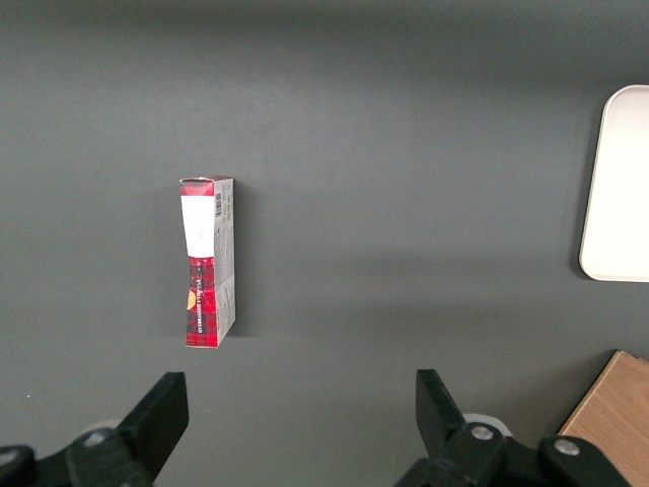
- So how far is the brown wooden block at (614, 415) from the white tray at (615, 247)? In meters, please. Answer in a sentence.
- The estimated distance from the white tray at (615, 247) to the brown wooden block at (614, 415) is 0.234 metres.
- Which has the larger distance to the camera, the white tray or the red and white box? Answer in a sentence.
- Of the pair the white tray and the red and white box, the one farther out is the white tray.
